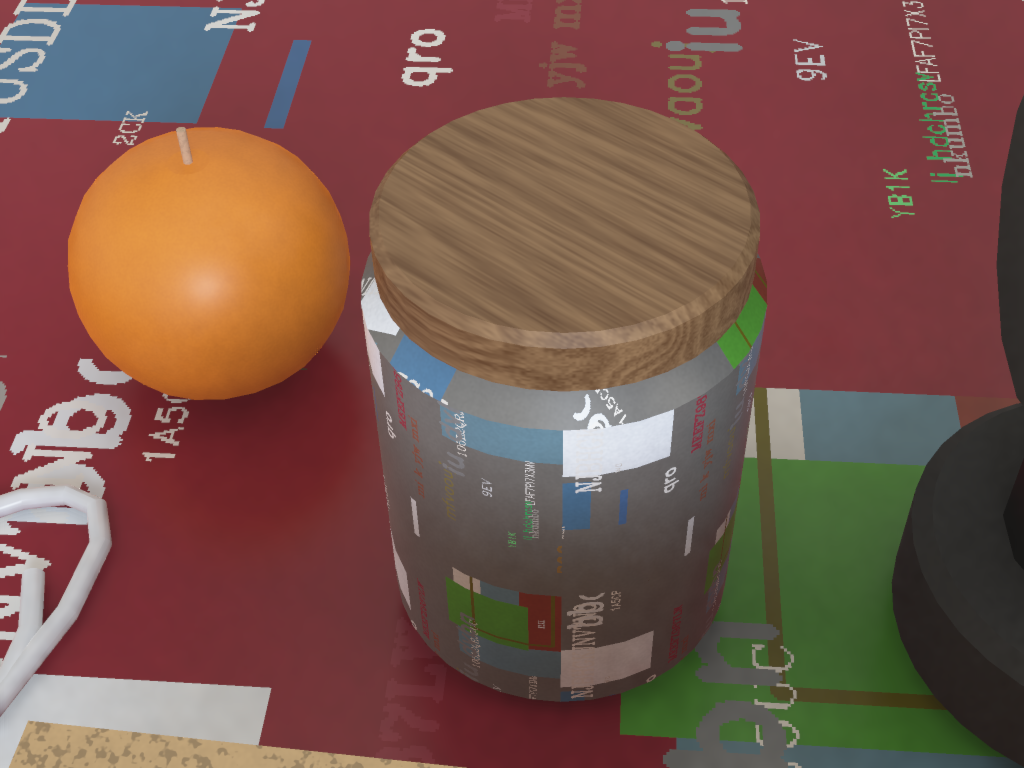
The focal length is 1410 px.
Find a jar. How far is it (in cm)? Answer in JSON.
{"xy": [563, 388], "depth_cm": 25.8}
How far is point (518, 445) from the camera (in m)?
0.266
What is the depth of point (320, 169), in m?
0.483
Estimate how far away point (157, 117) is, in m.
0.506
